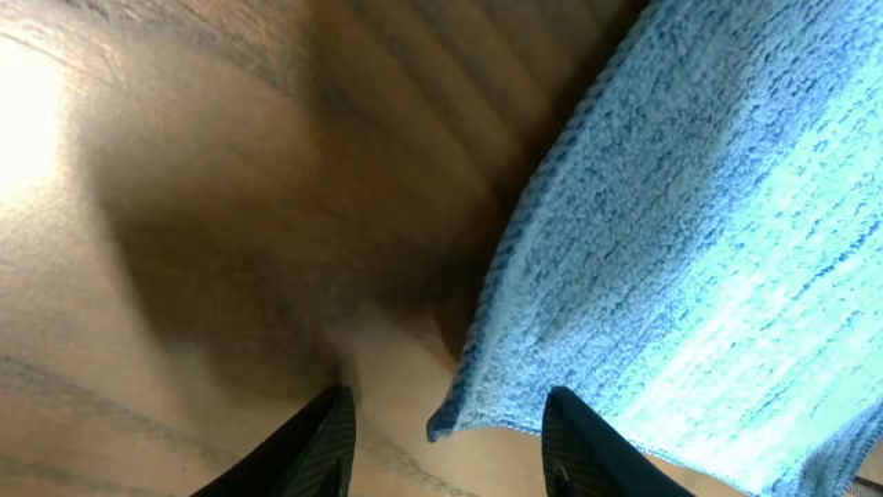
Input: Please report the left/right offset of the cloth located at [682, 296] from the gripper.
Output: Probably 0.065 m to the right.
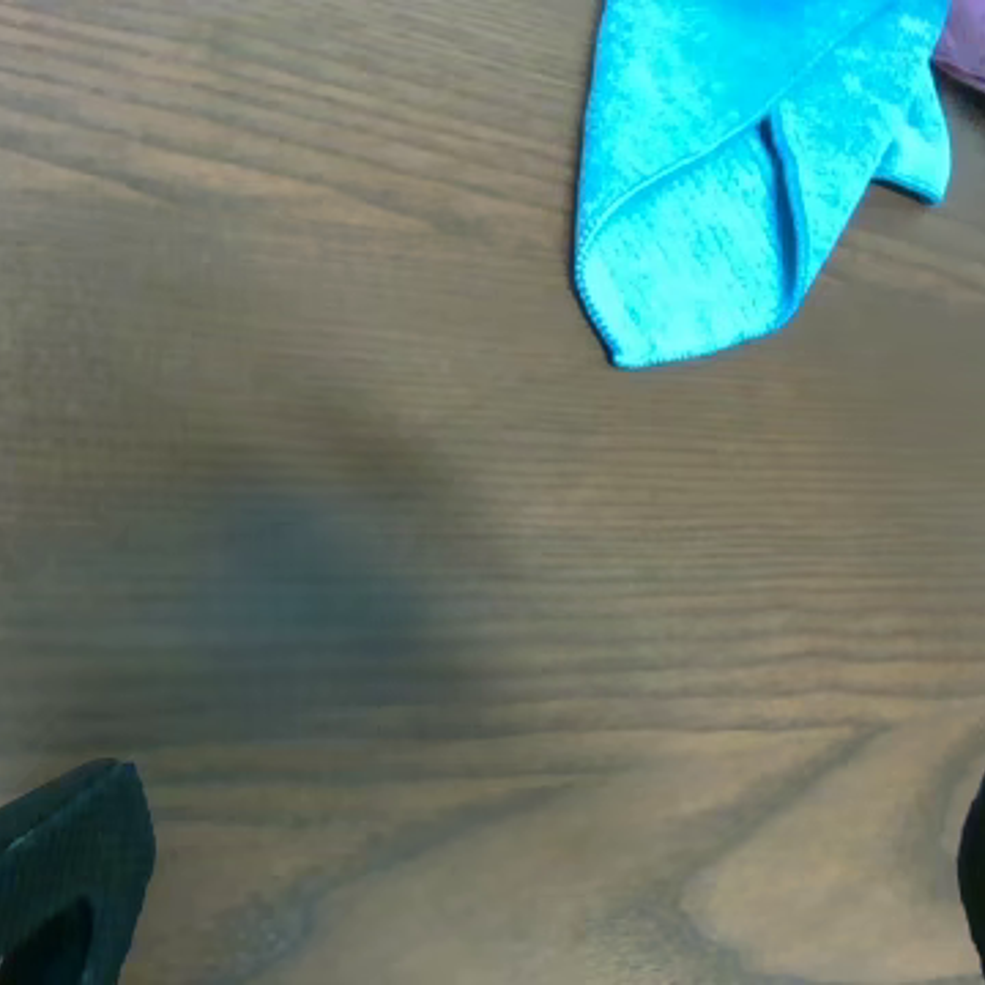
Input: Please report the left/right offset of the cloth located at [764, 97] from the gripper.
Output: Probably 0.096 m to the right.
